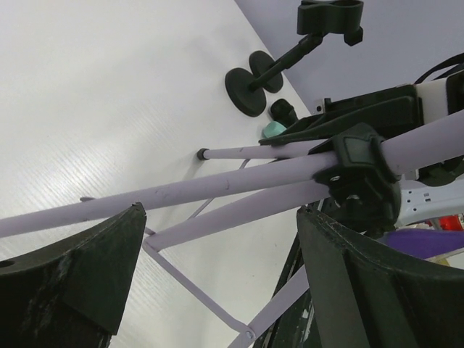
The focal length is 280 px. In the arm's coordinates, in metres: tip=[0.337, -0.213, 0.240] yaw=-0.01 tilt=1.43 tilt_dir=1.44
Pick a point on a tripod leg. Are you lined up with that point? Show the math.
Tripod leg: at (270, 202)
Going straight down, the gripper lands at: (89, 273)
Error right in the picture ≈ 0.047 m
Error up in the picture ≈ 0.022 m
Picture right, in the arm's axes = (cos(yaw), sin(yaw)) = (cos(-0.01), sin(-0.01)) = (1.000, -0.010)
Picture up, in the arm's axes = (-sin(yaw), cos(yaw)) = (0.010, 1.000)
Move = error right * picture right + error up * picture up = 0.047 * (1.000, -0.010) + 0.022 * (0.010, 1.000) = (0.047, 0.022) m
Target = tip + move = (0.337, -0.213) + (0.047, 0.022) = (0.384, -0.191) m
Length of the move = sqrt(0.047^2 + 0.022^2) = 0.052 m
Lined up (within 0.02 m)? 0.052 >= 0.02, so no
